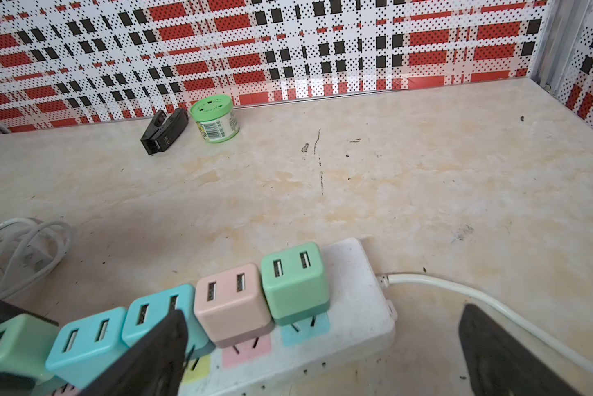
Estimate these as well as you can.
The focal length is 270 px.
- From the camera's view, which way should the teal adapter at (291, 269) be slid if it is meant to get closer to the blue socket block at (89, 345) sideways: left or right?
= left
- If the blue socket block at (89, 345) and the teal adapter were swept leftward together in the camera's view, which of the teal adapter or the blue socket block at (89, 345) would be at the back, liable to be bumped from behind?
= the teal adapter
